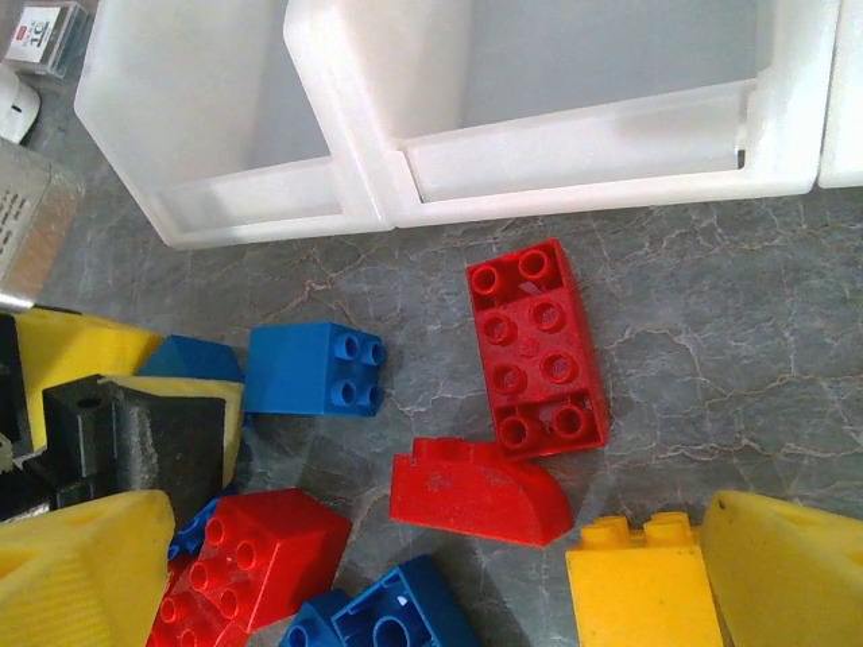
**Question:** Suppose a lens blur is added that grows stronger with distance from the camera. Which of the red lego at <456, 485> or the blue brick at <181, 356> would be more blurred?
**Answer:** the blue brick

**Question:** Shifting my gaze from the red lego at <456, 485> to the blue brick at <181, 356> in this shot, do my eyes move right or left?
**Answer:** left

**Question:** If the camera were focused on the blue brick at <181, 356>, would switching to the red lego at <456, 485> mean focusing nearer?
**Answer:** yes

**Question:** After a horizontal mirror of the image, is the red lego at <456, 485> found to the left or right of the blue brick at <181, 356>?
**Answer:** left

